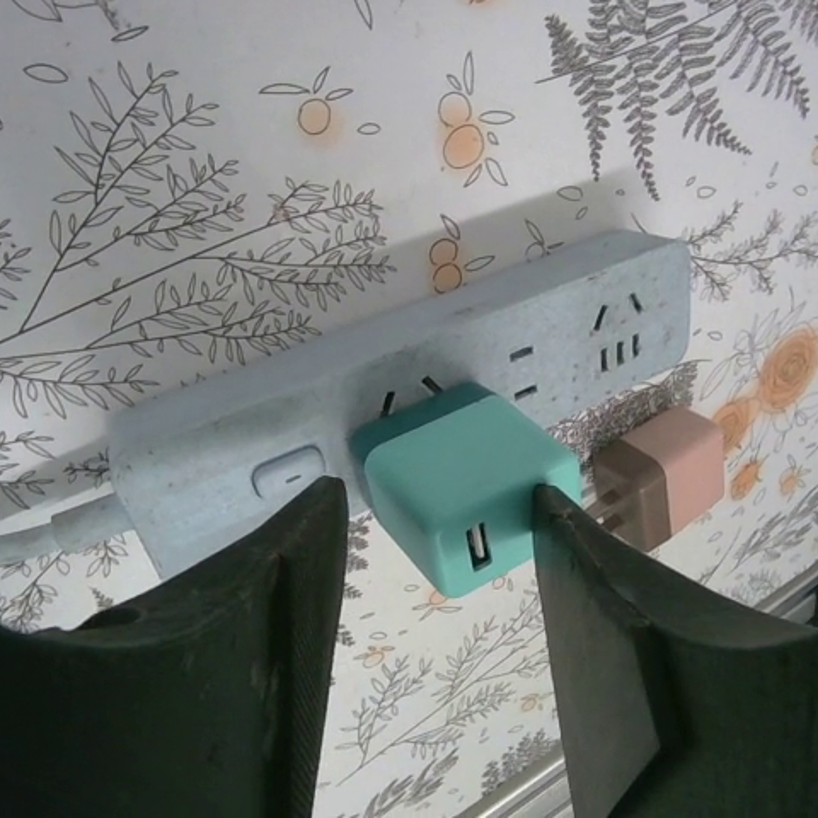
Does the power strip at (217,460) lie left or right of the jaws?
Left, that's it.
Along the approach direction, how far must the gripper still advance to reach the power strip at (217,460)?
1.0 cm in the pointing direction.
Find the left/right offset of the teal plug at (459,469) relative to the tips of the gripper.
Estimate: 0.5 cm right.
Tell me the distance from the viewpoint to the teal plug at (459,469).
Close to 14.9 cm.
